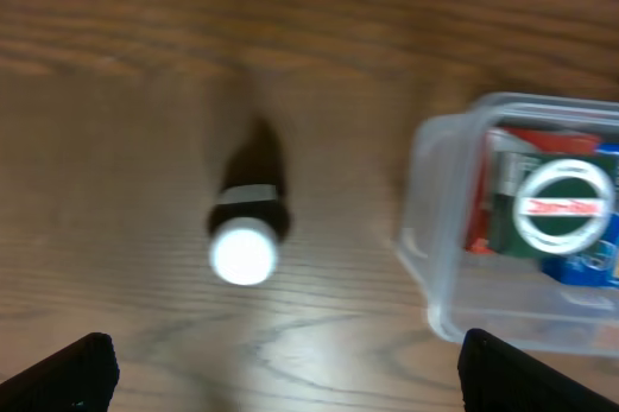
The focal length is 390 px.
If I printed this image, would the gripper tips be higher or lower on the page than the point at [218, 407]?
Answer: higher
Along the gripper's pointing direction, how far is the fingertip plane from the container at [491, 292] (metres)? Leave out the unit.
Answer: 0.182
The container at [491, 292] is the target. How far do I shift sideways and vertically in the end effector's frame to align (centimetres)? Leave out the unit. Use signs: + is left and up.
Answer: -17.3, -12.2
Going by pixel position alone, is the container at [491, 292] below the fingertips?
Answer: no
